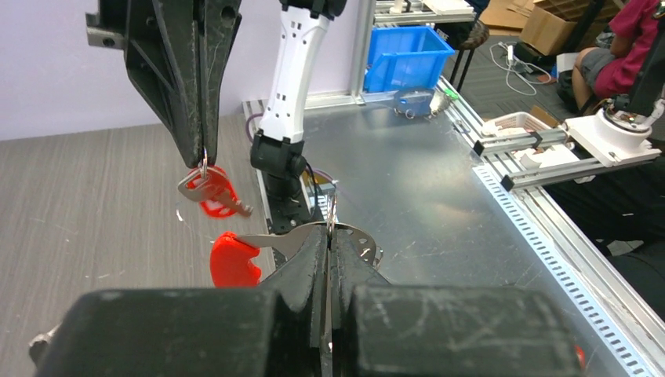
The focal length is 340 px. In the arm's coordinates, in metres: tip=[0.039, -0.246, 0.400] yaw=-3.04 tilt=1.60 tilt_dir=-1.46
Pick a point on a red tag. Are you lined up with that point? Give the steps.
Red tag: pixel (234, 271)
Going straight down, the gripper lands: below the picture
Gap right in the picture ~ -0.045 m
Gap up in the picture ~ -0.002 m
Picture right, in the arm's axes = (cos(yaw), sin(yaw)) = (cos(-3.04), sin(-3.04)) = (-0.995, -0.101)
Picture up, in the arm's axes = (-sin(yaw), cos(yaw)) = (0.101, -0.995)
Move = gap right * picture right + gap up * picture up = -0.045 * (-0.995, -0.101) + (-0.002) * (0.101, -0.995) = (0.045, 0.007) m
Target = tip + move = (0.039, -0.246) + (0.045, 0.007) = (0.084, -0.239) m
Length of the move = sqrt(0.045**2 + 0.007**2) = 0.046 m
Lined up (within 0.02 m)? 0.046 >= 0.02, so no
